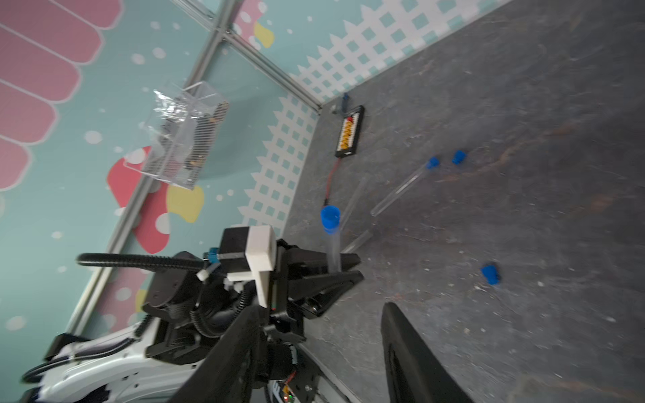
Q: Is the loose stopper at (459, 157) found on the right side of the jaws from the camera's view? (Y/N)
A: Y
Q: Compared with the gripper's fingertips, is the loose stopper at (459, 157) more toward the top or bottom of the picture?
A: top
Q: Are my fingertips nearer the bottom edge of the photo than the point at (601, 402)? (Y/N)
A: N
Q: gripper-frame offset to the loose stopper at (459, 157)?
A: right: 9.3 inches, down: 1.1 inches, forward: 12.2 inches
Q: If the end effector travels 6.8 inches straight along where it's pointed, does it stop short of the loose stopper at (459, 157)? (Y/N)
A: Y
